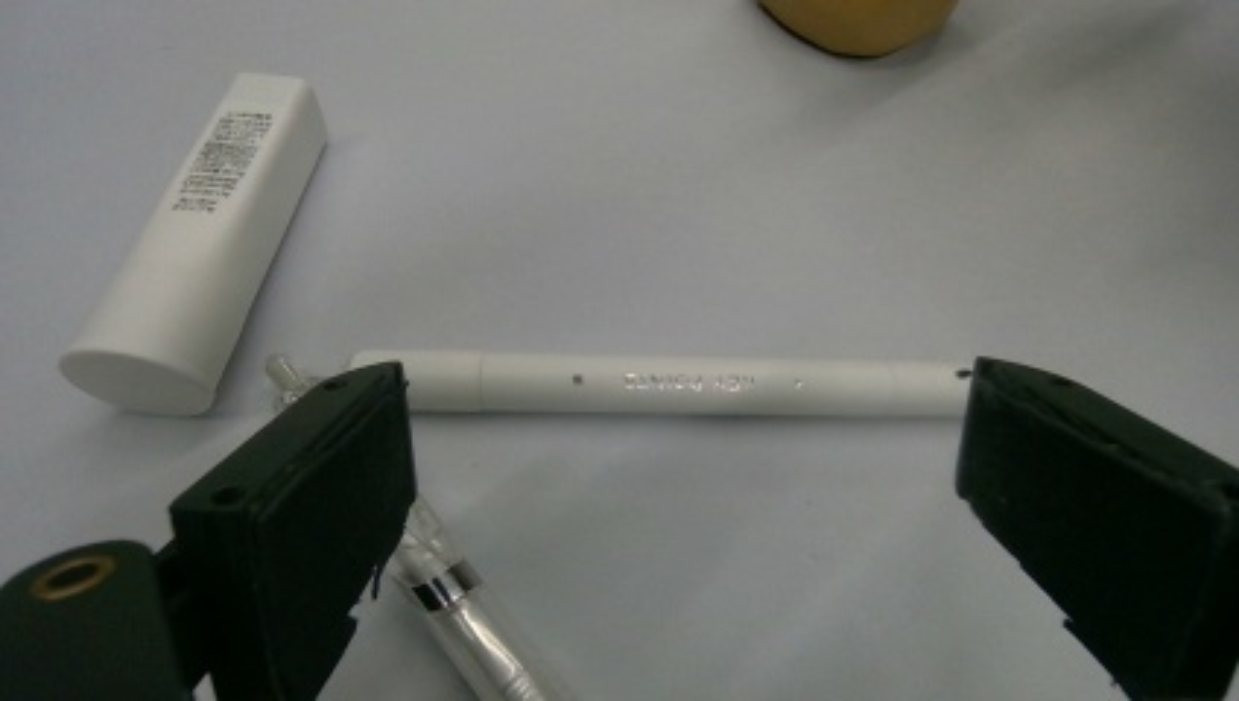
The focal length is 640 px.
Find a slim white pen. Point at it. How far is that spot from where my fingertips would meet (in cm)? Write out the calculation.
Where the fingertips would meet: at (674, 393), depth ≈ 11.4 cm
Slim white pen: at (463, 381), depth ≈ 13.7 cm
Forward = object depth - fingertip depth = 13.7 - 11.4 = 2.3 cm
Right of the fingertips ≈ -4.4 cm
Down from the fingertips ≈ -0.1 cm
Total distance = sqrt(forward^2 + right^2 + down^2) = sqrt(2.3^2 + (-4.4)^2 + (-0.1)^2) = 5.0 cm
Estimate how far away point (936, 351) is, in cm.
16.0
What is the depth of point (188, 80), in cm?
18.7
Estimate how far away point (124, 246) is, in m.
0.153
